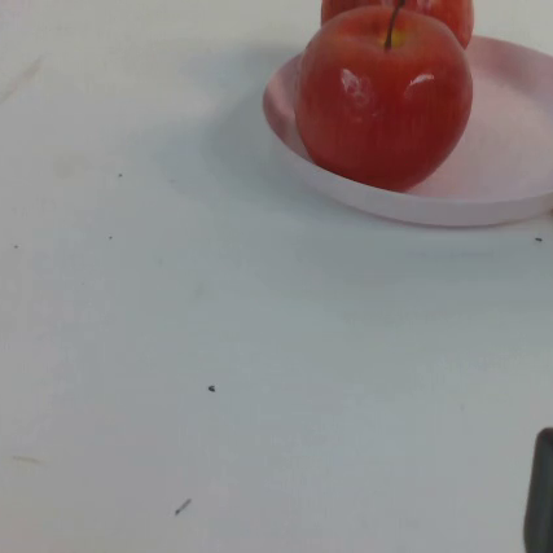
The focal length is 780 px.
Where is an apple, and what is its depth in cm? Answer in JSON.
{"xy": [383, 87], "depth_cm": 32.7}
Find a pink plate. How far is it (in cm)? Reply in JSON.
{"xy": [544, 130], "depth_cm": 42.2}
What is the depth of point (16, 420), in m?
0.275
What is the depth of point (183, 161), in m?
0.404
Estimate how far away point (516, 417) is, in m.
0.277
